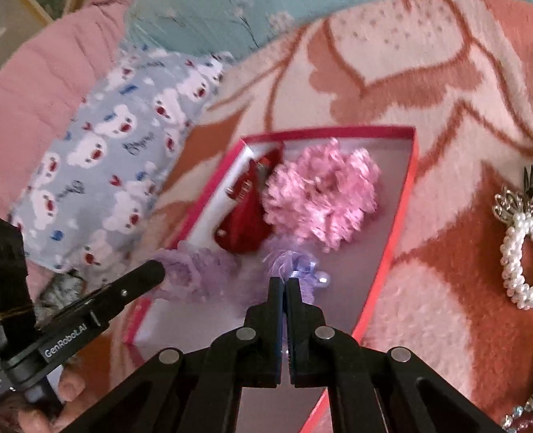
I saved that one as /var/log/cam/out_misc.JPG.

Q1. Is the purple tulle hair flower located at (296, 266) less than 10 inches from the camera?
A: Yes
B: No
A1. A

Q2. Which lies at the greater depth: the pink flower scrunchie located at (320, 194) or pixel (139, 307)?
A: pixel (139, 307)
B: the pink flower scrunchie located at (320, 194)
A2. A

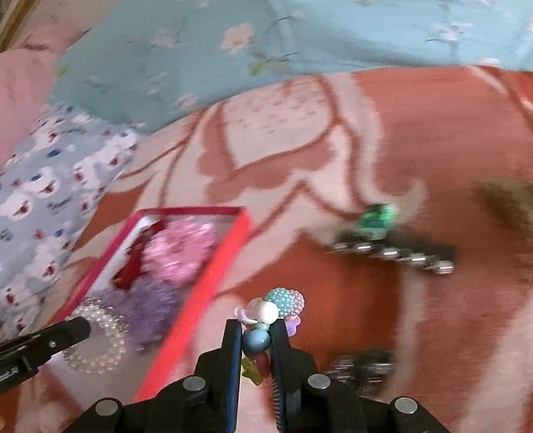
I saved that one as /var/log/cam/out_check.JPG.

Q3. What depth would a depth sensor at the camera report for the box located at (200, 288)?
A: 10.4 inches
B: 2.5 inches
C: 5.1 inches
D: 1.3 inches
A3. A

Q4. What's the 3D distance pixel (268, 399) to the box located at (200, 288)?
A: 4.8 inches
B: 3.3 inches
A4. A

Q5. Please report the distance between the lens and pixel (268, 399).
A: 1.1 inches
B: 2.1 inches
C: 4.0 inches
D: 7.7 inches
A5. D

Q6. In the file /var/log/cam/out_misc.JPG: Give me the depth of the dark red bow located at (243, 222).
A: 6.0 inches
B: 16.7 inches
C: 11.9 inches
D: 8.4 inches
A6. D

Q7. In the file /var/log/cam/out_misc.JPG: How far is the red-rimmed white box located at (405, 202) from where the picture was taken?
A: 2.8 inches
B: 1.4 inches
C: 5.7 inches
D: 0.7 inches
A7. C

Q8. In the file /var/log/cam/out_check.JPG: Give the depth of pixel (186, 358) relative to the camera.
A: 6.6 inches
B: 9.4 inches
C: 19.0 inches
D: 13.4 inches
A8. B

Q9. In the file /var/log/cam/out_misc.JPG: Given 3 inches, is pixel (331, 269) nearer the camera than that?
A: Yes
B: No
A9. B

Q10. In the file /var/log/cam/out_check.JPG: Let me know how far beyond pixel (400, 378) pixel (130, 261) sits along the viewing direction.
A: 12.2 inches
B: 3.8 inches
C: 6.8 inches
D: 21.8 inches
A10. C

